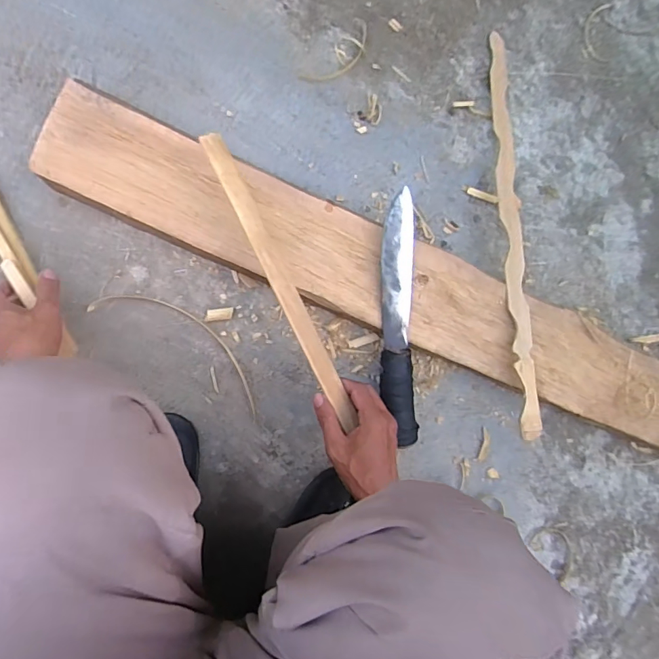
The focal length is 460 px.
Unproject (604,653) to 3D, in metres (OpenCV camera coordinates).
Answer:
(0.397, 0.472, 0.670)

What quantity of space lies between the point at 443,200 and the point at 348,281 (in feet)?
0.614

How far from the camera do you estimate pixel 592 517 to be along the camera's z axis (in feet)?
2.198

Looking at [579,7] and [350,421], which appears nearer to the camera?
[350,421]

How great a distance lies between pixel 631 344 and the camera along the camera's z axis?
0.653 metres

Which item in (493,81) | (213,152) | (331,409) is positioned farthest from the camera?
(493,81)

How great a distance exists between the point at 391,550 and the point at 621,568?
0.645 m

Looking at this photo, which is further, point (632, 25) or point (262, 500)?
point (632, 25)

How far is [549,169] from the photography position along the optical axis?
663mm

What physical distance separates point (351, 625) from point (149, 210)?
0.468 m

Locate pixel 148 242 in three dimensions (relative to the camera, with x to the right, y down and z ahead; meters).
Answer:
(-0.229, -0.109, 0.578)

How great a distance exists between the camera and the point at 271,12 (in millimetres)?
602

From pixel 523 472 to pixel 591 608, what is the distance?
22.6 centimetres

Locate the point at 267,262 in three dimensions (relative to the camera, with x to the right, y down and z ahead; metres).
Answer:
(-0.065, -0.068, 0.477)

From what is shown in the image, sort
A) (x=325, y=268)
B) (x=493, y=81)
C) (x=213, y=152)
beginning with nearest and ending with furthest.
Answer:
(x=213, y=152)
(x=325, y=268)
(x=493, y=81)

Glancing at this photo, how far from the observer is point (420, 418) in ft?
2.061

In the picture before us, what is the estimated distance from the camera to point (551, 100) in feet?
2.170

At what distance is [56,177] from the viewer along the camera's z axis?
510 mm

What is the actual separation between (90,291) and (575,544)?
2.449ft

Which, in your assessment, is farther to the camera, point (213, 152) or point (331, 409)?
point (331, 409)

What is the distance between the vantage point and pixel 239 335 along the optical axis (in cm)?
59.4

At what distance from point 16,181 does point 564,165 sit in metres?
0.716

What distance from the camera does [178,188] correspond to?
20.91 inches
